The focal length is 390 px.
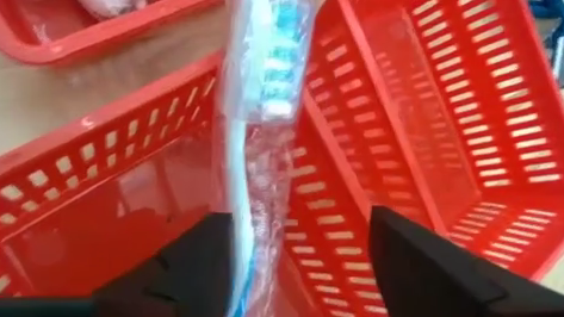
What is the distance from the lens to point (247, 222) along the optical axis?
4.10 inches

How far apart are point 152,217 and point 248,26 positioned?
9.2cm

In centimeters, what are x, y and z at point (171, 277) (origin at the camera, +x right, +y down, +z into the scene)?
(-1.9, 2.0, 6.5)

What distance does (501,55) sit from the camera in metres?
0.21

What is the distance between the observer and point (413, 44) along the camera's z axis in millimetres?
230

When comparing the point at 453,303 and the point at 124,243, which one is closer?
the point at 453,303

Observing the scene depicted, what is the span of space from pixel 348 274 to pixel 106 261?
96mm

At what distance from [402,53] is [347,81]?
9.2 centimetres

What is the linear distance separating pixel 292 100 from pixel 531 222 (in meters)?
0.16

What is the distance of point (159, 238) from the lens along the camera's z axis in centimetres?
15.7

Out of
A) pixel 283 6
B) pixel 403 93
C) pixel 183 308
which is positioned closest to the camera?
pixel 183 308

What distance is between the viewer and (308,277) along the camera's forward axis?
0.18m

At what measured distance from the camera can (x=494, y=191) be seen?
23.8cm

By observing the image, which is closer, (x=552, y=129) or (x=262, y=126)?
(x=262, y=126)

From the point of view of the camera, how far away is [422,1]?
227 millimetres

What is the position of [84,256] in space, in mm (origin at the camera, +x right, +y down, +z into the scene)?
(-76, 38, 144)

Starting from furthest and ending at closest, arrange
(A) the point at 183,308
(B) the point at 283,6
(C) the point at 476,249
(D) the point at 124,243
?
(C) the point at 476,249
(D) the point at 124,243
(B) the point at 283,6
(A) the point at 183,308

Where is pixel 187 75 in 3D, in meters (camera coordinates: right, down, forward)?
(-0.029, -0.025, 0.115)

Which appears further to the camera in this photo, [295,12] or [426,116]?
[426,116]

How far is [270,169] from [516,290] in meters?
0.07

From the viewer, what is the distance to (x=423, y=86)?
9.10 inches

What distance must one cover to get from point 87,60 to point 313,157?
0.10m

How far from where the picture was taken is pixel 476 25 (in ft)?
0.70
